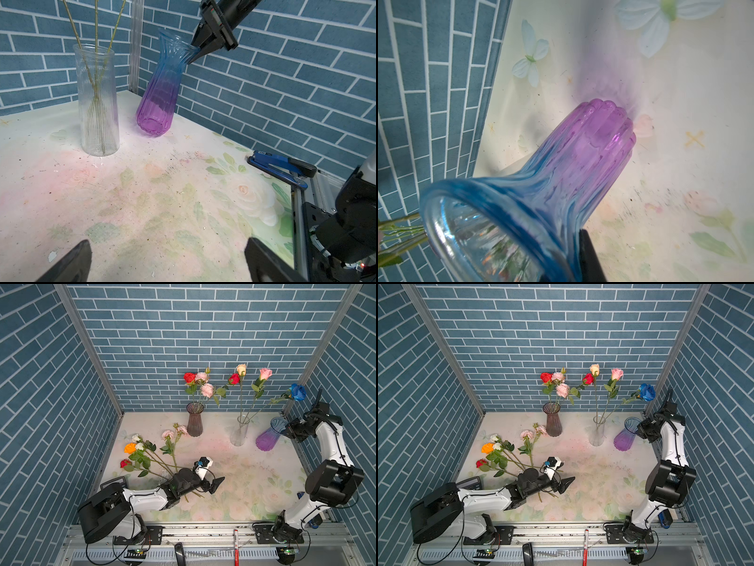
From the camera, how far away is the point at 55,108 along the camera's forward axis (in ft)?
1.46

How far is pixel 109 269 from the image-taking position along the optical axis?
0.630 ft

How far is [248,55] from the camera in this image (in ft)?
1.80

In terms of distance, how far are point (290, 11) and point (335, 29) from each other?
0.367 feet

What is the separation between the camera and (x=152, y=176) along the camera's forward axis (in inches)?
13.39

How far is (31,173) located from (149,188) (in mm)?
222

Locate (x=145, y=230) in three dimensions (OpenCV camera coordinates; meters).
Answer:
(-0.070, 0.139, 0.247)

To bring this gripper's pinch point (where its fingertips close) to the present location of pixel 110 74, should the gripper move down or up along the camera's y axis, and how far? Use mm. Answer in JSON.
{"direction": "up", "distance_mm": 180}

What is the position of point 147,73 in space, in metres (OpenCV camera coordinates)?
(-0.192, -0.291, 0.732)

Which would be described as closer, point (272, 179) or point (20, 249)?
point (20, 249)

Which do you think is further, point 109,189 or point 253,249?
point 109,189

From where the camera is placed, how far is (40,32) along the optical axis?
39.8 centimetres

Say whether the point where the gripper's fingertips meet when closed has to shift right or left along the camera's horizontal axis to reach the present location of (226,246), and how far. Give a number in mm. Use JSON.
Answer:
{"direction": "right", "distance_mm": 75}

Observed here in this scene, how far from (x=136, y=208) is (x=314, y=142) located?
581 mm

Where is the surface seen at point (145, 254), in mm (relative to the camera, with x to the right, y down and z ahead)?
(-63, 158, 220)

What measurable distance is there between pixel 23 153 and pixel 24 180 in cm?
7.4

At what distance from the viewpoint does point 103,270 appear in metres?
0.19

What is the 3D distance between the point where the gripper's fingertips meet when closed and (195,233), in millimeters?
203

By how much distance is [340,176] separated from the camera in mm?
565

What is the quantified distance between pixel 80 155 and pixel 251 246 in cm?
36.8

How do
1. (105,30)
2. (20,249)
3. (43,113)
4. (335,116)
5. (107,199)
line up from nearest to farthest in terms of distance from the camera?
1. (20,249)
2. (107,199)
3. (43,113)
4. (335,116)
5. (105,30)

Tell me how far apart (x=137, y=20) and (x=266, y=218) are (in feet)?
2.53

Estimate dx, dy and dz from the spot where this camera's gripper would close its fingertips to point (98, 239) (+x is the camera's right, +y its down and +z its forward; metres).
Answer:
(-0.124, 0.082, 0.123)

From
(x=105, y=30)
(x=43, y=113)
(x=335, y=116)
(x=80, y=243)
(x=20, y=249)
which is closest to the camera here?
(x=80, y=243)

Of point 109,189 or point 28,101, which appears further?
point 28,101

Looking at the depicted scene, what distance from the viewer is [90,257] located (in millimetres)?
80

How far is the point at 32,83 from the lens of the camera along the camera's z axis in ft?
1.37
